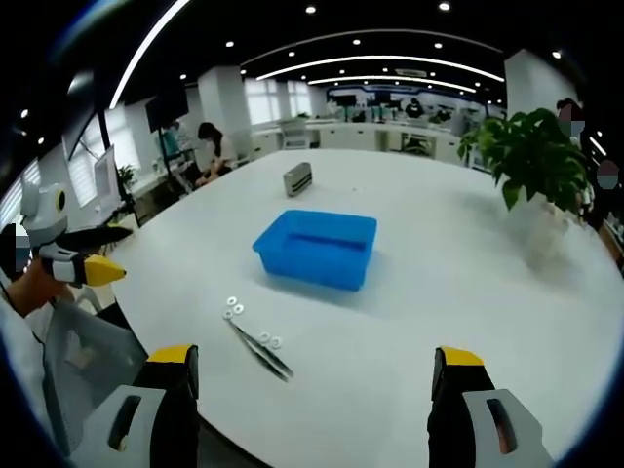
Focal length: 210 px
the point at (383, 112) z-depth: 407.1 cm
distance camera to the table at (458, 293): 24.7 cm
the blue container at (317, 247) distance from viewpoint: 36.3 cm
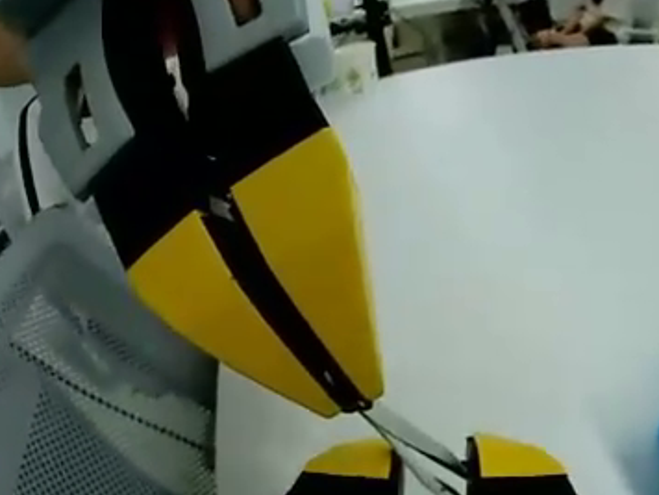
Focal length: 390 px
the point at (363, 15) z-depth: 60.4 cm
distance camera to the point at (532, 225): 26.0 cm
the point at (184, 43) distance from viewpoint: 7.0 cm
